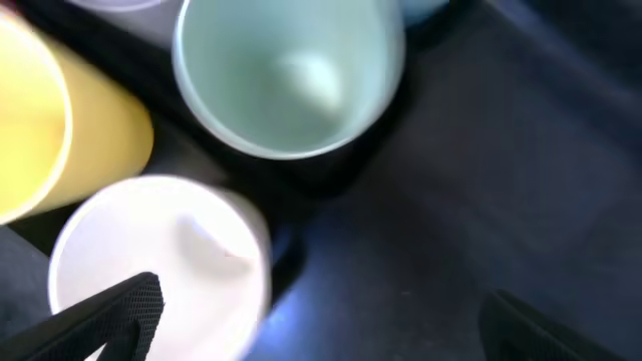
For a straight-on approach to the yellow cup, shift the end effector 8.7 cm left and 3.4 cm up.
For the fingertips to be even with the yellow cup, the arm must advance 3.5 cm.
